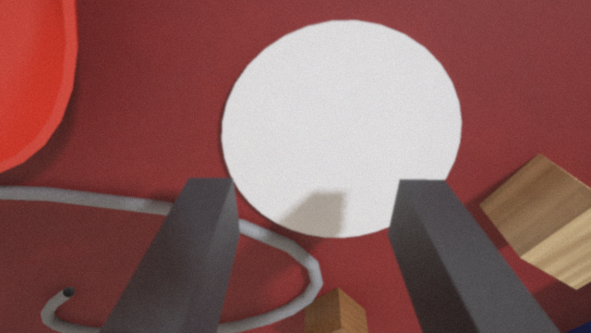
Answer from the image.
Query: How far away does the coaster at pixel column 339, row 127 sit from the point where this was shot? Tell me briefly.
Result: I'd say 11.7 cm.
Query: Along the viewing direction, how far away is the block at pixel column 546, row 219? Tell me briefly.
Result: Its depth is about 10.8 cm.
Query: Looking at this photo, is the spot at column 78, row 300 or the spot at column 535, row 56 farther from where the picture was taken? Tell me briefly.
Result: The spot at column 78, row 300 is farther.
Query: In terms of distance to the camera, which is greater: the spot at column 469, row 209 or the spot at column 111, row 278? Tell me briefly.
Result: Farther: the spot at column 111, row 278
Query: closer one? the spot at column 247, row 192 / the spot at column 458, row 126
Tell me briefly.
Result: The spot at column 458, row 126 is the nearer one.
